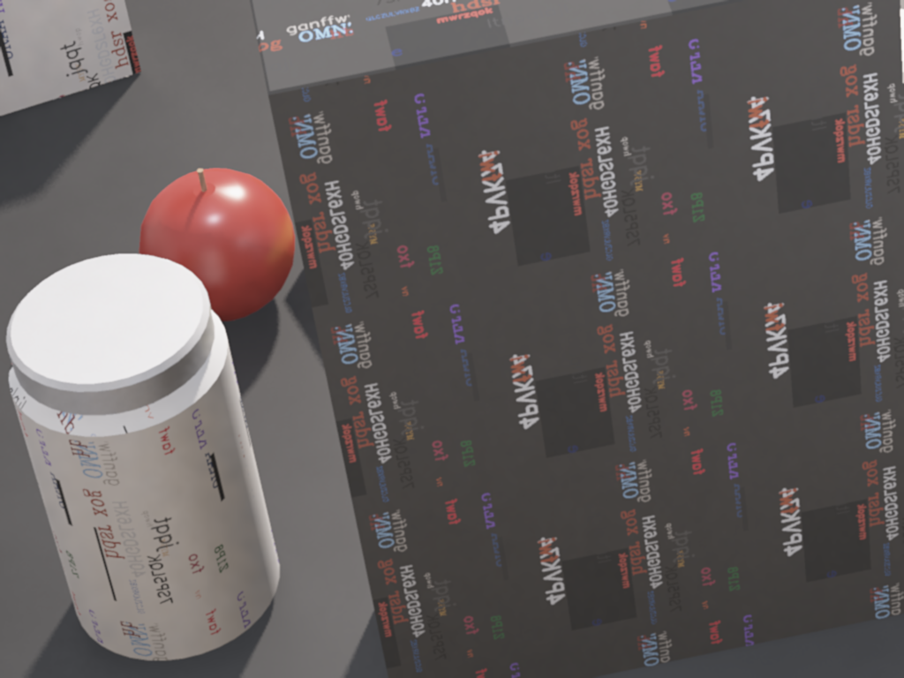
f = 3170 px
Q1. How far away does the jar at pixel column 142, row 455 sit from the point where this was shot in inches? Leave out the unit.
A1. 43.0

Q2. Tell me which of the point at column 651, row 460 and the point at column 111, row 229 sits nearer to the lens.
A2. point at column 651, row 460

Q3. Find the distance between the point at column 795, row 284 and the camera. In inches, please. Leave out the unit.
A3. 40.4

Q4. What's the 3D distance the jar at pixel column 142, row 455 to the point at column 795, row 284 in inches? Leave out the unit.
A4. 9.2

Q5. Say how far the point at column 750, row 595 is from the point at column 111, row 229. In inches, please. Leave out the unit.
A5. 14.8

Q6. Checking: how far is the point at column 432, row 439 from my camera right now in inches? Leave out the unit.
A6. 41.2

